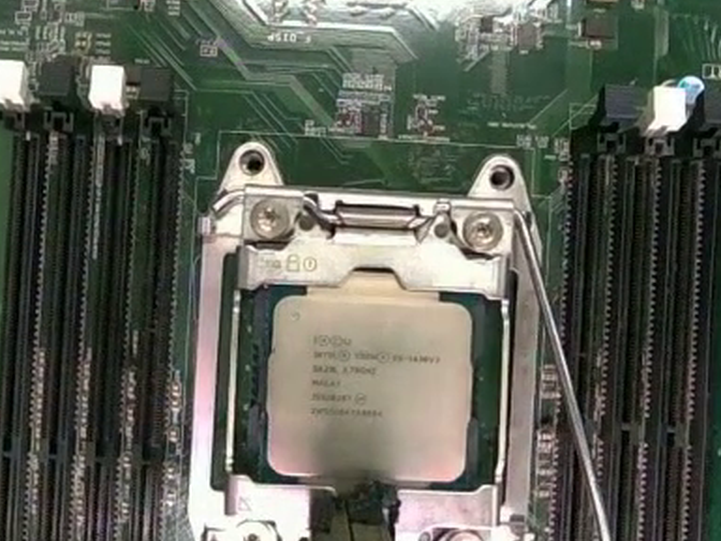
Operator: i wonder if the cpu is wider than 0.03 m
Reply YES or NO.
Robot: YES
Operator: Need depth of the metal socket bracket from the camera. A rough figure will do.
Robot: ~0.16 m
Operator: Estimate the true distance between the cpu @ (373, 380) and the metal socket bracket @ (240, 386). A rough figure will do.
Robot: ~0.03 m
